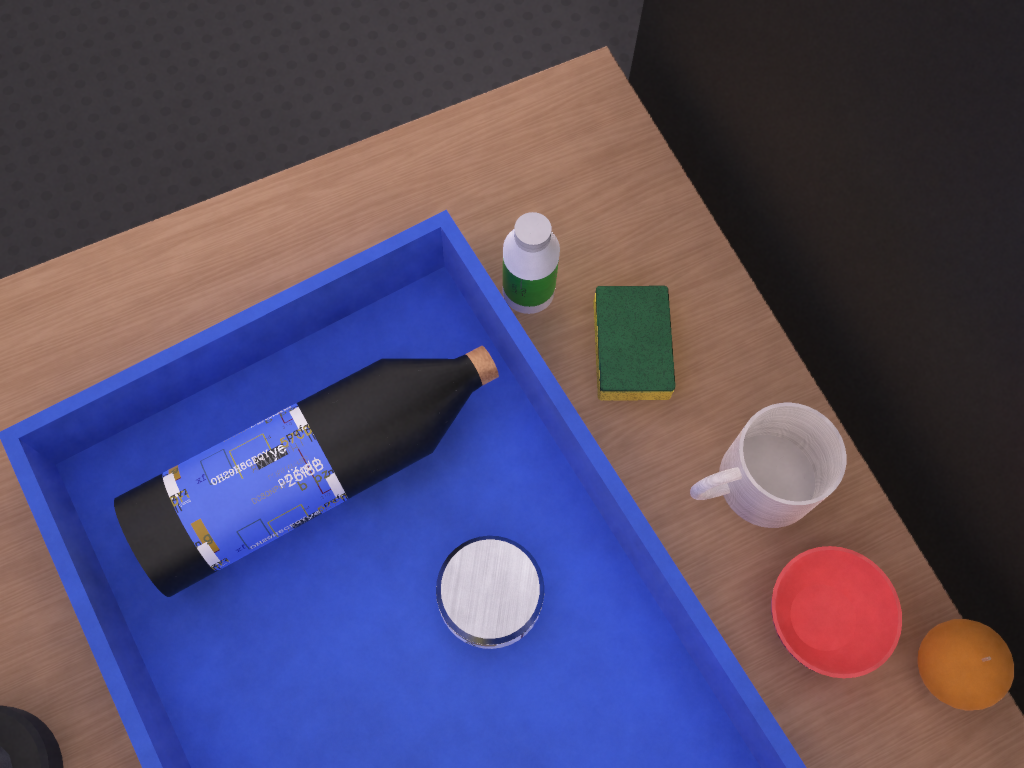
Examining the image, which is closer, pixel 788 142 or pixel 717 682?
pixel 717 682

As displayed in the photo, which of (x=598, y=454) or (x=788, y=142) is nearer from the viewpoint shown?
(x=598, y=454)

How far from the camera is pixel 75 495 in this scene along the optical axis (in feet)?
2.79

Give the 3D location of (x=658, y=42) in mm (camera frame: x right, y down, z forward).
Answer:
(146, -341, 1017)

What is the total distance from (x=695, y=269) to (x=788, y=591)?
302 millimetres

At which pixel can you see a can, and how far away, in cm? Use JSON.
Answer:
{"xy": [490, 591], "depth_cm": 79.2}

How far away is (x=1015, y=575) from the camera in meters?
0.81

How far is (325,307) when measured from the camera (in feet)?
2.88

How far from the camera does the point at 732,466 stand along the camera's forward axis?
819mm

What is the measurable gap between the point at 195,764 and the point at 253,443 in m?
0.25

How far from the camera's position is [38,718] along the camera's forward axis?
78.5cm

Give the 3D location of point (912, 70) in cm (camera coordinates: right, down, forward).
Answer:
(26.7, -20.9, 68.0)

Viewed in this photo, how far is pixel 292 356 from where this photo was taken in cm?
89.8

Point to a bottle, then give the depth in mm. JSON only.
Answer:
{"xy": [530, 264], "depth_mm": 841}

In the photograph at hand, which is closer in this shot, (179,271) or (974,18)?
(974,18)

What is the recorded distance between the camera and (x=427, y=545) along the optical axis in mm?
840

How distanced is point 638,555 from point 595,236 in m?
0.31

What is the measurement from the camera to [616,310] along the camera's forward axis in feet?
2.92

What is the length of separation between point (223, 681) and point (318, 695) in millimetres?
76
